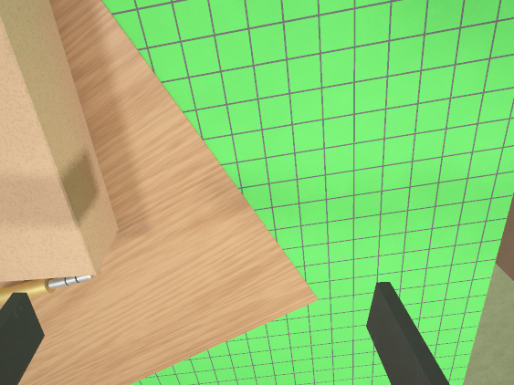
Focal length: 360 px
Relative to the end effector, the point at x=444, y=78 falls on the right.
The camera is separated from the box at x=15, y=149 by 0.15 meters.
To touch the point at x=439, y=136, the robot must shift its gripper 0.12 meters right, 0.02 meters up and 0.10 meters forward.
Of the point at x=166, y=0 and the plug, the fingers are closer to the point at x=166, y=0.
The lateral and vertical move bringing the gripper in line with the box is 0.08 meters left and 0.03 meters up.
